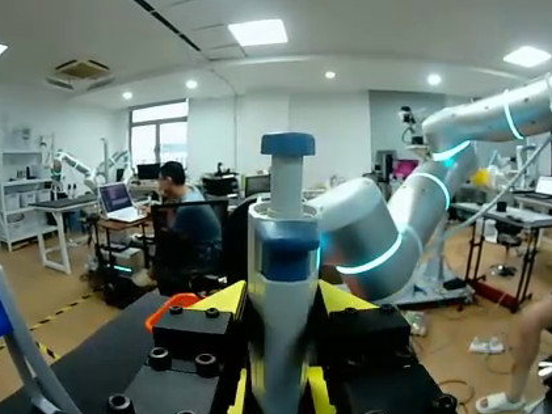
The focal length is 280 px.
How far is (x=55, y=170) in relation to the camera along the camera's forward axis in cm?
210.2

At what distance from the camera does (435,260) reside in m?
2.13

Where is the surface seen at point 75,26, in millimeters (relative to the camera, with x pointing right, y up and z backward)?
(-2083, 1765, -1826)

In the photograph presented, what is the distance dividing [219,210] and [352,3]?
7.374 ft

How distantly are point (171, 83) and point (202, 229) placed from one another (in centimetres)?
364.2

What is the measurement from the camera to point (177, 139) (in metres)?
5.33

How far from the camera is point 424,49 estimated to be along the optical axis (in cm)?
290.7

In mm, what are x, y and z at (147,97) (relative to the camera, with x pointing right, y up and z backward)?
(-2543, 2093, -4742)

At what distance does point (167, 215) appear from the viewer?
138.4 centimetres

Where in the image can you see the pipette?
(282,232)

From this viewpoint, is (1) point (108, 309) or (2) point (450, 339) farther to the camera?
(1) point (108, 309)

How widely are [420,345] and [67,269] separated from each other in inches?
130.25

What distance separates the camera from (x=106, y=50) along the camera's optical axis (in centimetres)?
258.7

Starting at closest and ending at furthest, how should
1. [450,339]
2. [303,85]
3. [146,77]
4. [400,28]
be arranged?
1. [450,339]
2. [400,28]
3. [146,77]
4. [303,85]

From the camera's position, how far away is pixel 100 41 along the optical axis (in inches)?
90.49

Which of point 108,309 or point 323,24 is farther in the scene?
point 323,24

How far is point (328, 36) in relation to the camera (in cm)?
283.6

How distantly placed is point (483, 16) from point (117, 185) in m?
3.86
